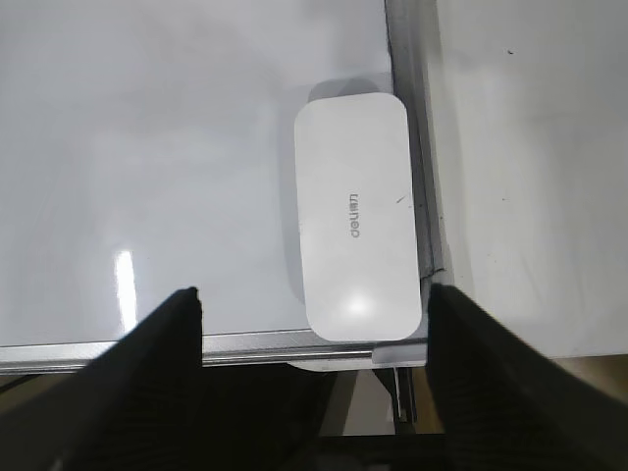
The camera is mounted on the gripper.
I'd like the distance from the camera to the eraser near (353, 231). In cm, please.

26.1

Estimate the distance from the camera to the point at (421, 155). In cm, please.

28.8

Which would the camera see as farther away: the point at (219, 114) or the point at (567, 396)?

point at (219, 114)

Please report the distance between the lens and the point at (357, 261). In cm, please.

26.1

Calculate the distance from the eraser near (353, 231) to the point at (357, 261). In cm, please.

1.7

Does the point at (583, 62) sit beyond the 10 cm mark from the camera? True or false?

True.

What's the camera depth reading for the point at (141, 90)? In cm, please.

32.6

